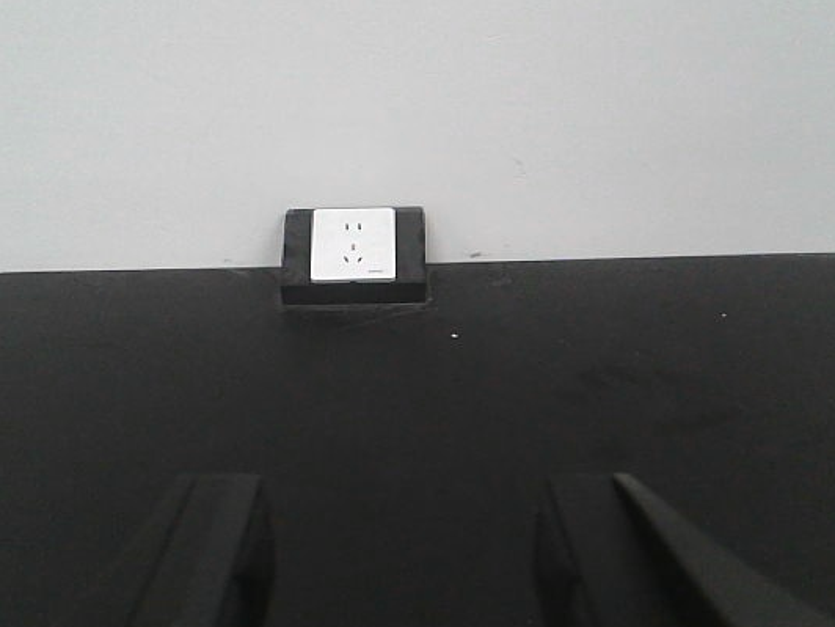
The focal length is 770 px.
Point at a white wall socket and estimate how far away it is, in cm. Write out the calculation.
Position in the image: (353, 242)
Opposite edges: (312, 246), (395, 244)
Size in pixels = sqrt((395 - 312)^2 + (246 - 244)^2) = 83 px
Real size ≈ 8.4 cm
Distance from the camera = focal length * real size / size in pixels = 770 * 8.4 / 83 = 77.9 cm
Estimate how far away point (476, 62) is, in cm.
74.1
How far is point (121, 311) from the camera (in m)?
0.775
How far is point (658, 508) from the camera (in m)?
0.105
